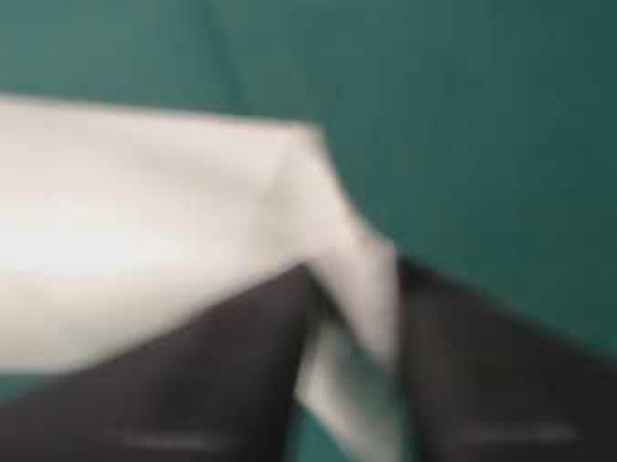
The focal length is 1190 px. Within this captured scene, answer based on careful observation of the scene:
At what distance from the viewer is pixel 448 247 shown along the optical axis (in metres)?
0.278

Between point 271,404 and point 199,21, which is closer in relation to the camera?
point 271,404

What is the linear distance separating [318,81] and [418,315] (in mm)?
190

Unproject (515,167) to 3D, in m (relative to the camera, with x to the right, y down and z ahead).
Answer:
(0.051, -0.016, 0.293)

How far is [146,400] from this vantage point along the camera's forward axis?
0.097 meters

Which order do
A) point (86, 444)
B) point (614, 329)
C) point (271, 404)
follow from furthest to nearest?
point (614, 329)
point (271, 404)
point (86, 444)

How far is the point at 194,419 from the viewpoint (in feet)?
0.305

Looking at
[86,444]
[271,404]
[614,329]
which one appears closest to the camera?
[86,444]

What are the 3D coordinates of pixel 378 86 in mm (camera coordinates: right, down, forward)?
(18, -37, 306)

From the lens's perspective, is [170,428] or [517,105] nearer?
[170,428]

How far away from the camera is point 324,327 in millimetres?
145

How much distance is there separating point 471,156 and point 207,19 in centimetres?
8.1

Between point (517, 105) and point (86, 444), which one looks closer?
point (86, 444)

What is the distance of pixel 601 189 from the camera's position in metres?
0.290

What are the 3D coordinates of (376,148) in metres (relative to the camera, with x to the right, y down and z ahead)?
(0.017, -0.020, 0.294)

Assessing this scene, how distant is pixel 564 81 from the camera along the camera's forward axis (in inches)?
12.21

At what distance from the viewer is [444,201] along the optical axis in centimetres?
28.5

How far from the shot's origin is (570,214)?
285 millimetres

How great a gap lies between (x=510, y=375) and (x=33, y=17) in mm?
242

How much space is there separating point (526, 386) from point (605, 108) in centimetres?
21.8

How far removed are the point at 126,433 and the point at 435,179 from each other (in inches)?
8.14

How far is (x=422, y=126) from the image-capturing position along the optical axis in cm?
29.9

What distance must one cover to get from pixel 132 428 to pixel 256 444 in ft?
0.057
